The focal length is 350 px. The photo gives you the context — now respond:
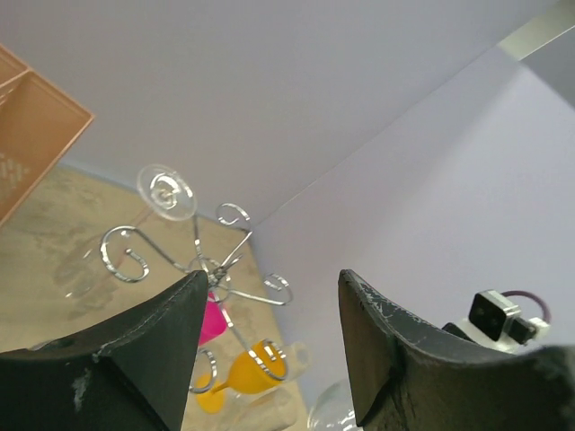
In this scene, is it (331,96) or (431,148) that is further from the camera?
(431,148)

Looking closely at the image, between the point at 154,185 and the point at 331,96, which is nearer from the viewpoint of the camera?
the point at 154,185

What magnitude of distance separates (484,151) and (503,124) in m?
0.078

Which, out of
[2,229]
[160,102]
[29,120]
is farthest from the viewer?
[160,102]

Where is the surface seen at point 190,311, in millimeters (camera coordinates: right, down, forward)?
(-35, 32, 120)

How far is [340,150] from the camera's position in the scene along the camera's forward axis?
1.056 meters

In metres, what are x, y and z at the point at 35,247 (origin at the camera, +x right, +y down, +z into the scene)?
(-0.431, 0.048, 0.580)

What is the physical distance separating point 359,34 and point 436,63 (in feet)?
0.883

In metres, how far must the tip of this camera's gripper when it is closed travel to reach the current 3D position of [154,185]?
0.250

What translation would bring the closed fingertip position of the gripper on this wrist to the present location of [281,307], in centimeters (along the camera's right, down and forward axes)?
(-2.3, 24.5, 91.4)

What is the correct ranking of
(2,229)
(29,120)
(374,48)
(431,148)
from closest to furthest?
(29,120) → (2,229) → (374,48) → (431,148)

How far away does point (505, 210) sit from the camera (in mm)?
815

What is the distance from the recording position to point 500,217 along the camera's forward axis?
818mm

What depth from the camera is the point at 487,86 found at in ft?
2.946

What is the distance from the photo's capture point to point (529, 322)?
35.4cm

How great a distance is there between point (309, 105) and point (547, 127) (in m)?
0.559

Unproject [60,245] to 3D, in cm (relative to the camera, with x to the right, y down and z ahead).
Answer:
(-41.4, 4.8, 61.9)

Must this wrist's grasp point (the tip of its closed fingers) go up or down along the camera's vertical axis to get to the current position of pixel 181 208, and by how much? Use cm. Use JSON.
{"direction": "up", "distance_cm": 3.5}

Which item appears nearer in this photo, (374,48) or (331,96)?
(374,48)

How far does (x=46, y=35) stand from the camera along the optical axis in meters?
0.559

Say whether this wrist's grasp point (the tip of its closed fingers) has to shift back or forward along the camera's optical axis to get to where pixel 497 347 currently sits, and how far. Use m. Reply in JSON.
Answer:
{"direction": "forward", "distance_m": 0.218}

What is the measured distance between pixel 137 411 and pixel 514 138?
97.8cm

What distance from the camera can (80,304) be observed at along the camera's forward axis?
585 millimetres

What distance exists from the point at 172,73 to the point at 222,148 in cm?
23.6

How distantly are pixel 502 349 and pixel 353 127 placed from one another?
0.745 meters

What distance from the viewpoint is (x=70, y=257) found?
24.38 inches

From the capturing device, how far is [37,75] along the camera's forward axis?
415 mm
